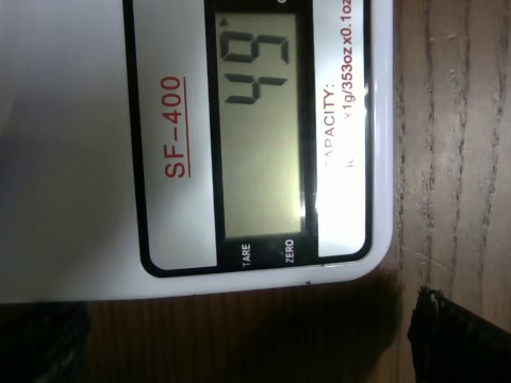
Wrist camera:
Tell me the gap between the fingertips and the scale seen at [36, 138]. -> 6.8 cm
